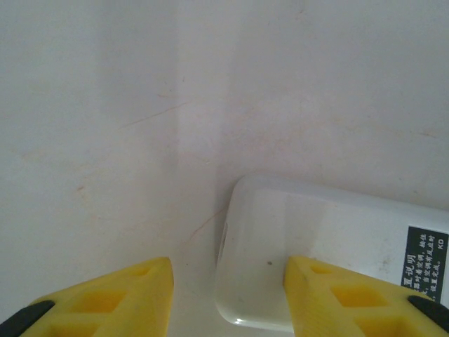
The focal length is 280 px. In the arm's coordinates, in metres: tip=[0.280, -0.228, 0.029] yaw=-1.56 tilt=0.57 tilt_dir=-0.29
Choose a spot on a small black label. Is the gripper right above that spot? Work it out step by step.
Small black label: pixel (426, 256)
Where the gripper would land: (229, 270)
Error right in the picture ≈ 0.073 m
Error up in the picture ≈ 0.001 m
Picture right, in the arm's axes = (cos(yaw), sin(yaw)) = (cos(-1.56), sin(-1.56)) = (0.011, -1.000)
Picture up, in the arm's axes = (-sin(yaw), cos(yaw)) = (1.000, 0.011)
Move = error right * picture right + error up * picture up = 0.073 * (0.011, -1.000) + 0.001 * (1.000, 0.011) = (0.002, -0.073) m
Target = tip + move = (0.280, -0.228) + (0.002, -0.073) = (0.282, -0.301) m
Distance to move = sqrt(0.002^2 + (-0.073)^2) = 0.073 m
Lined up (within 0.02 m)? 0.073 >= 0.02, so no
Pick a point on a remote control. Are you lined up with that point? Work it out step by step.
Remote control: pixel (309, 246)
Where the gripper would land: (229, 270)
Error right in the picture ≈ 0.026 m
Error up in the picture ≈ 0.008 m
Picture right, in the arm's axes = (cos(yaw), sin(yaw)) = (cos(-1.56), sin(-1.56)) = (0.011, -1.000)
Picture up, in the arm's axes = (-sin(yaw), cos(yaw)) = (1.000, 0.011)
Move = error right * picture right + error up * picture up = 0.026 * (0.011, -1.000) + 0.008 * (1.000, 0.011) = (0.008, -0.026) m
Target = tip + move = (0.280, -0.228) + (0.008, -0.026) = (0.288, -0.254) m
Distance to move = sqrt(0.008^2 + (-0.026)^2) = 0.027 m
Lined up (within 0.02 m)? 0.027 >= 0.02, so no
